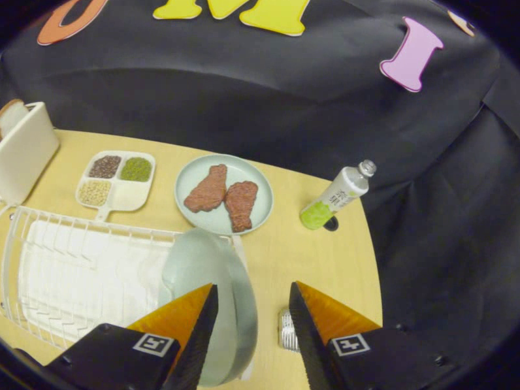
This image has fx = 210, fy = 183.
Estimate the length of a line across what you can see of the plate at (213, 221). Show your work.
Actual size: about 22.2 cm
Edges: (177, 177), (271, 212)
Size in pixels = sqrt((271 - 177)^2 + (212 - 177)^2) = 100 px
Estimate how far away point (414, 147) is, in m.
0.540
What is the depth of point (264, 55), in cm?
34.3
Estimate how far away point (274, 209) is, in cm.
48.6
